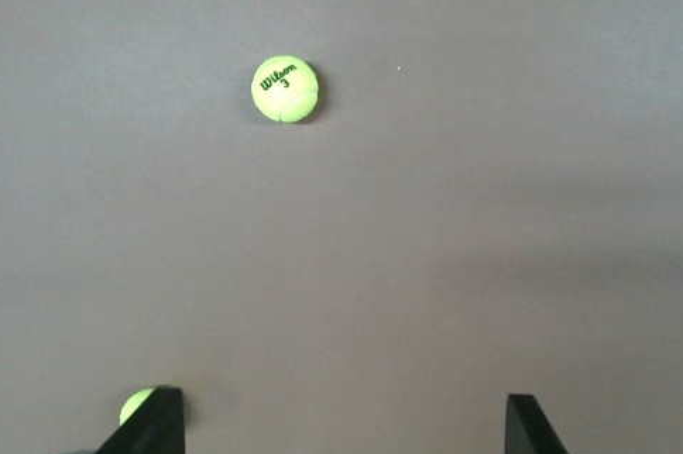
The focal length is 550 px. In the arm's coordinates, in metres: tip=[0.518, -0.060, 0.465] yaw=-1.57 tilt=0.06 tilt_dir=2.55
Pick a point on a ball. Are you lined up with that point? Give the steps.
Ball: at (285, 85)
Spot straight below the gripper: (384, 215)
Gap right in the picture ≈ -0.094 m
Gap up in the picture ≈ 0.141 m
Picture right, in the arm's axes = (cos(yaw), sin(yaw)) = (cos(-1.57), sin(-1.57)) = (0.001, -1.000)
Picture up, in the arm's axes = (-sin(yaw), cos(yaw)) = (1.000, 0.001)
Move = gap right × picture right + gap up × picture up = -0.094 × (0.001, -1.000) + 0.141 × (1.000, 0.001) = (0.141, 0.094) m
Goal = tip + move = (0.518, -0.060) + (0.141, 0.094) = (0.659, 0.034) m
Length of the move = √(0.141² + 0.094²) = 0.169 m
Lined up (within 0.02 m)? 0.169 ≥ 0.02, so no
